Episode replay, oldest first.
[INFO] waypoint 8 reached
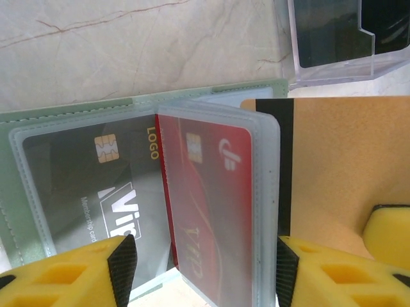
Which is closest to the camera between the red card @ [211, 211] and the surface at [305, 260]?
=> the surface at [305, 260]
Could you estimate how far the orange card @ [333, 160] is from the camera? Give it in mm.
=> around 80 mm
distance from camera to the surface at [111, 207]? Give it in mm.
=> around 111 mm
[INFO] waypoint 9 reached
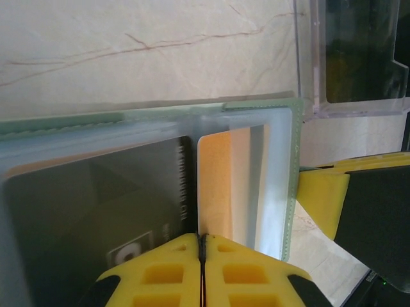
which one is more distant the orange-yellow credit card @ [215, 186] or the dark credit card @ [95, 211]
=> the orange-yellow credit card
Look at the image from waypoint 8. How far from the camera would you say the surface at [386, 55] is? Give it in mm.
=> around 135 mm
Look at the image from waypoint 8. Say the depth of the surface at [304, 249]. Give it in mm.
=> around 77 mm
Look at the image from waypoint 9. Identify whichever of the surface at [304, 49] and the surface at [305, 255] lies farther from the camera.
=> the surface at [305, 255]
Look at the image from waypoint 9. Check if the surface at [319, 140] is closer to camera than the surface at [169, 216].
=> no
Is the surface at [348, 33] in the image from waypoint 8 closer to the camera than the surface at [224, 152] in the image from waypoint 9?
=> no
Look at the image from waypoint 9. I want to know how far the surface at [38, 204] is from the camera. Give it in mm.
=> around 67 mm
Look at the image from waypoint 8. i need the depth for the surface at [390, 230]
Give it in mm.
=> around 76 mm
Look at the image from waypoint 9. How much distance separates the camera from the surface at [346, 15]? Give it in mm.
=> around 143 mm
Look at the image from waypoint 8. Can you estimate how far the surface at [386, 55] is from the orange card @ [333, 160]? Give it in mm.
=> around 97 mm
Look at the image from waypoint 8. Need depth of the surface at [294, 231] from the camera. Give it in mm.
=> around 92 mm
